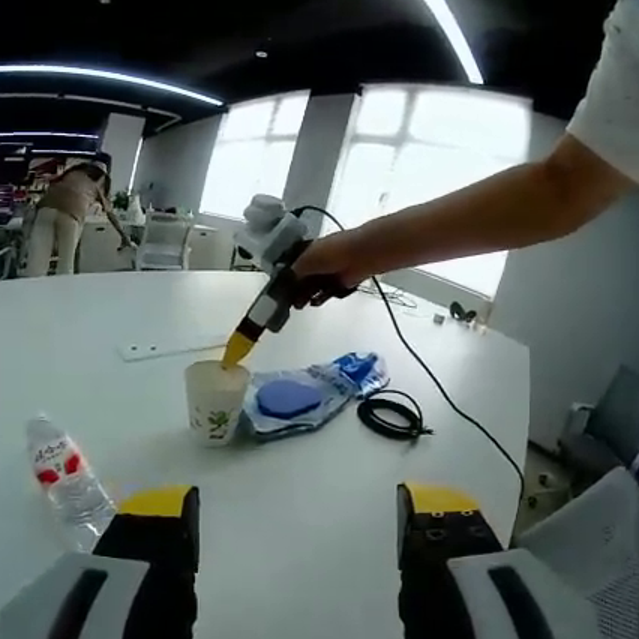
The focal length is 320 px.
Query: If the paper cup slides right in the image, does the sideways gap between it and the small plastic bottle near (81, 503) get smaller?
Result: No.
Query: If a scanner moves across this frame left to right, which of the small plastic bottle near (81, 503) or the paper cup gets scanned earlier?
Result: The small plastic bottle.
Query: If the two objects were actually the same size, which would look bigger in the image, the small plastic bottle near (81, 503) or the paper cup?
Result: The small plastic bottle.
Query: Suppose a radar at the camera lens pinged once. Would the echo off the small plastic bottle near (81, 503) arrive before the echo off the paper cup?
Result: Yes.
